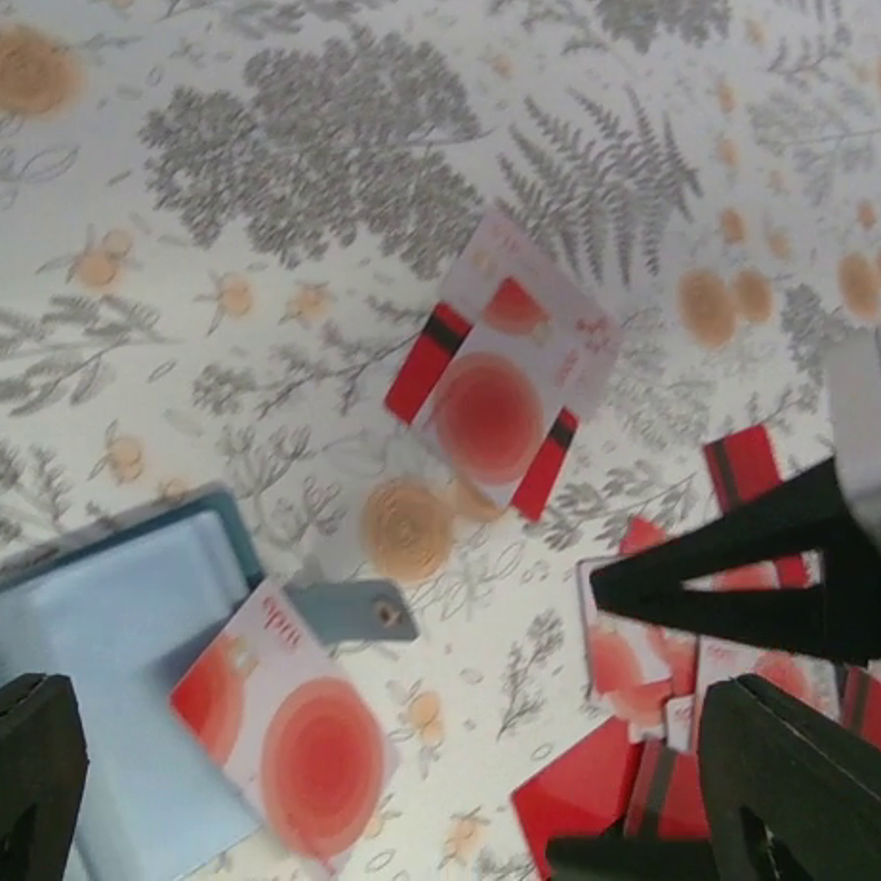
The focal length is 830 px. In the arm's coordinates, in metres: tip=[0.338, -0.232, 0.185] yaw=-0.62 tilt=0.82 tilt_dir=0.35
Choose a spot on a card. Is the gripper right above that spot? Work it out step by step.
Card: pixel (266, 698)
Spot straight below the gripper: (97, 647)
Offset right in the picture ≈ 0.051 m
Offset up in the picture ≈ -0.016 m
Picture right, in the arm's axes = (cos(yaw), sin(yaw)) = (cos(-0.62), sin(-0.62)) = (0.814, -0.581)
Picture up, in the arm's axes = (-sin(yaw), cos(yaw)) = (0.581, 0.814)
Move = offset right * picture right + offset up * picture up = 0.051 * (0.814, -0.581) + (-0.016) * (0.581, 0.814) = (0.032, -0.043) m
Target = tip + move = (0.338, -0.232) + (0.032, -0.043) = (0.370, -0.275) m
Distance to move = sqrt(0.032^2 + (-0.043)^2) = 0.054 m
Lined up (within 0.02 m)? 0.054 >= 0.02, so no
